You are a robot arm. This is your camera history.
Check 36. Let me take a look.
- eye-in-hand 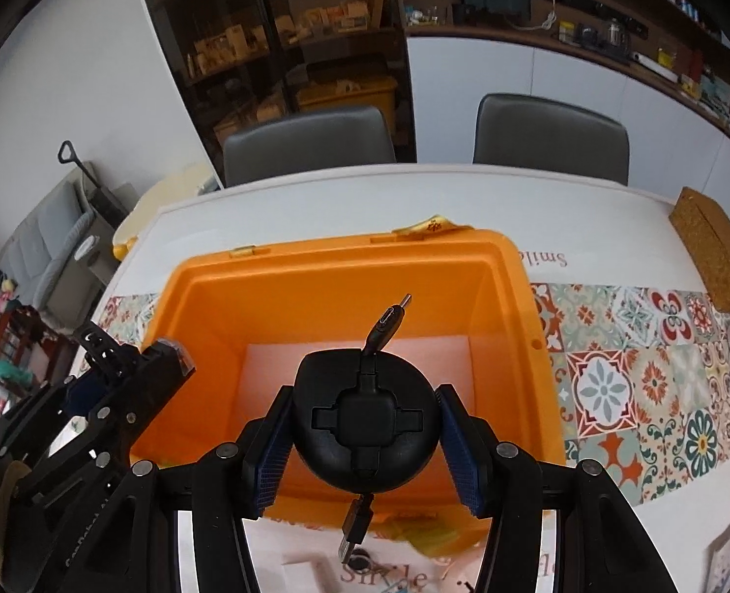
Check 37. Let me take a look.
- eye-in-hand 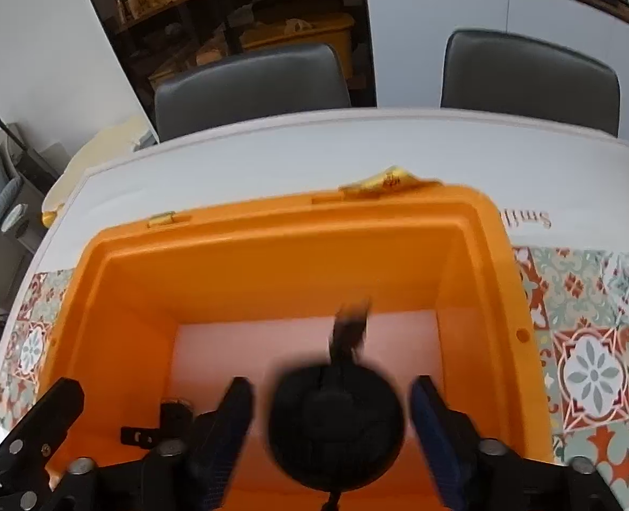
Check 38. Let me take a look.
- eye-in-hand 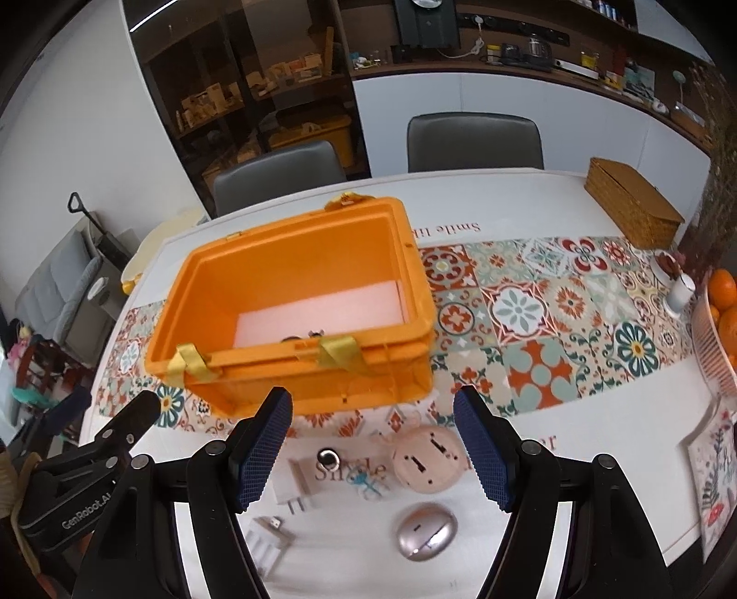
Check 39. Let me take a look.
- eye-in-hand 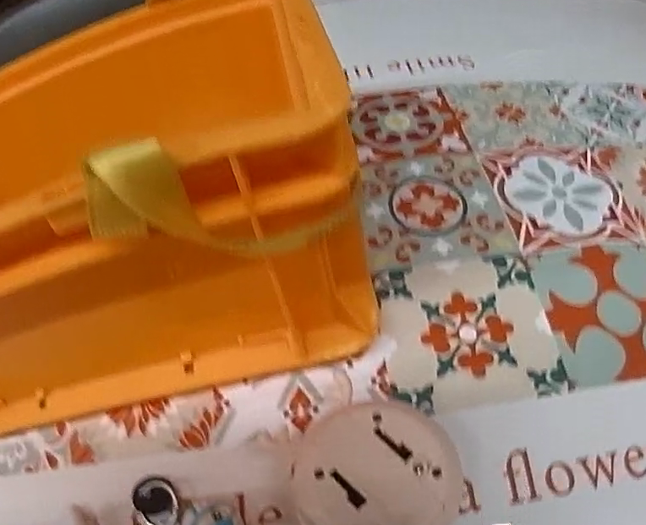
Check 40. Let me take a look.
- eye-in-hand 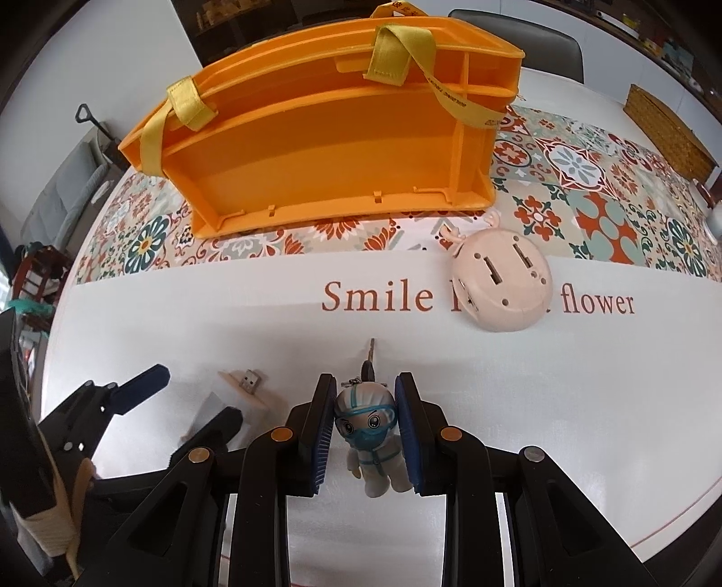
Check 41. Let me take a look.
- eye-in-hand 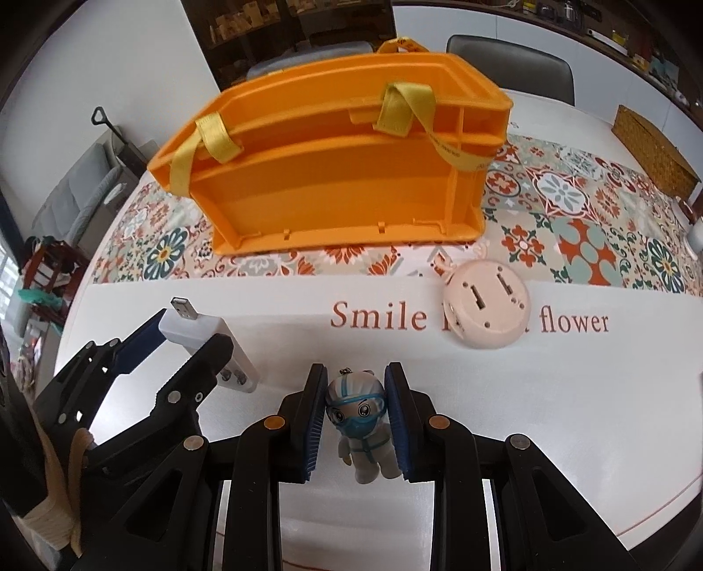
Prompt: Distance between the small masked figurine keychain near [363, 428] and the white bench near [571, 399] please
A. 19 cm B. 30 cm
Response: A.

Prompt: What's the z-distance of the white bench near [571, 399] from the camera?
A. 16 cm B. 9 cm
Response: A.

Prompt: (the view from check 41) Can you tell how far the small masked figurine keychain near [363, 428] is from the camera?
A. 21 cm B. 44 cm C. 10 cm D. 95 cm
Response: C.

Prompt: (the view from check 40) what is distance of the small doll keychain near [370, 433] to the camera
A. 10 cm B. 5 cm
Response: A.

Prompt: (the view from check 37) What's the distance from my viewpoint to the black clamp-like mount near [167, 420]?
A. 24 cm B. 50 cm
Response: A.

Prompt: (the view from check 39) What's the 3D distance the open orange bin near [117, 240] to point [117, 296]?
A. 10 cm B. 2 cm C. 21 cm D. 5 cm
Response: D.

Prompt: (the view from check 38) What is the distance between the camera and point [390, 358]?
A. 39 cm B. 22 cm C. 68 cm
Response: B.

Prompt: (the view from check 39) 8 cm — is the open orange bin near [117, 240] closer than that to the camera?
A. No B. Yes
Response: A.

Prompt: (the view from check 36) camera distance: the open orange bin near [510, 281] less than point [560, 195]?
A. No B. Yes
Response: B.

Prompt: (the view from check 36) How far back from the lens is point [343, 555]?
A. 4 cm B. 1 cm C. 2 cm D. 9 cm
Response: D.

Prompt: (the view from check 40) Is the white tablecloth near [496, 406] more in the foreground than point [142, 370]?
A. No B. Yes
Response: B.

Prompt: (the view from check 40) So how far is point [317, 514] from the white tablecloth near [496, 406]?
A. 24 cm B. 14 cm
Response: B.

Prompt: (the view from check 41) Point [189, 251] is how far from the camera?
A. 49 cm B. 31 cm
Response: B.

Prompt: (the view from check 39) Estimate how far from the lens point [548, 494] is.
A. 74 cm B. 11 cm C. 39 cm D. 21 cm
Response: D.

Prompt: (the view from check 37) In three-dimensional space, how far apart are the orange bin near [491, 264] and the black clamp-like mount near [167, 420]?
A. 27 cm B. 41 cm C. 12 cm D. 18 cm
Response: A.

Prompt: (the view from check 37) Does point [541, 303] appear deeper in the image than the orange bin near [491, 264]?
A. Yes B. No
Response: A.

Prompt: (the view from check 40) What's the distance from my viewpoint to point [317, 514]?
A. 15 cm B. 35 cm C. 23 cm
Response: A.

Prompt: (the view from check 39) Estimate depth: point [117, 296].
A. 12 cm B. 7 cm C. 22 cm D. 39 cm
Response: C.

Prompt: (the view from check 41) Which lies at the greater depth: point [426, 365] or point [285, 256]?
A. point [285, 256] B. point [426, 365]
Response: A.

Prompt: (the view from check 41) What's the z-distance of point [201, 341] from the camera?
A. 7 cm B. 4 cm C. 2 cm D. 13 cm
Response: D.

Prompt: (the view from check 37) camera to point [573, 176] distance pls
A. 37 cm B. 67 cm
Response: A.

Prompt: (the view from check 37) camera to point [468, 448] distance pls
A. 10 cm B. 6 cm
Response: B.

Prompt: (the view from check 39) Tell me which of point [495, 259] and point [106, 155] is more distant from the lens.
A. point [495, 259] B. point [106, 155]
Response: A.

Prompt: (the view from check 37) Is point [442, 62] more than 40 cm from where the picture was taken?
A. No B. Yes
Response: B.

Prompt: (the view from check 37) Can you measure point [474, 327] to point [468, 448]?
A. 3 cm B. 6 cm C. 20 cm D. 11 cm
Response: D.

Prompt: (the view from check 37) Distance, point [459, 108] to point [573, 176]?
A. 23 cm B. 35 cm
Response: A.

